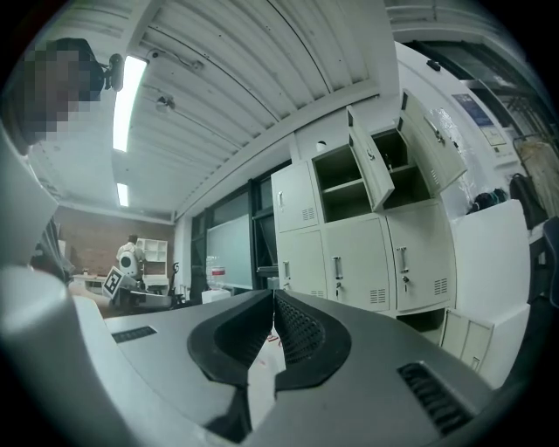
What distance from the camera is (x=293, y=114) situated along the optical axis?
134.7 cm

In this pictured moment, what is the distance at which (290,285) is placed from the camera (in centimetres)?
72.1

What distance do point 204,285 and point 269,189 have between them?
2.113m

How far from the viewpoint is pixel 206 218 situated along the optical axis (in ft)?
9.952

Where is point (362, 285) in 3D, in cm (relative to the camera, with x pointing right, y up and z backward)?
(38.3, -26.9, -50.2)

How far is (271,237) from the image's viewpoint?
1.891 m

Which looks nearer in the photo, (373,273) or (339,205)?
(373,273)

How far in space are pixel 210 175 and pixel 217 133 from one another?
103.7 cm

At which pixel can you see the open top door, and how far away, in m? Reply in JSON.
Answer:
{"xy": [371, 170], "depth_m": 0.441}

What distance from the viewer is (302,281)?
683 millimetres

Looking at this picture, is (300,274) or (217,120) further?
(217,120)

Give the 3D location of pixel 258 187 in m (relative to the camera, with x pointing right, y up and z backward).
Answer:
(-0.323, 0.656, -2.221)

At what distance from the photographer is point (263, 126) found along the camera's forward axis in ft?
4.984

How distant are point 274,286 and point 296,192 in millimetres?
1406

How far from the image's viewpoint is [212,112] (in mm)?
1191

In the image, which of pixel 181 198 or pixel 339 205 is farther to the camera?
pixel 181 198

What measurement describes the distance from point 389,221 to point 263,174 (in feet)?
6.453

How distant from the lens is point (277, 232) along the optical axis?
0.841 metres
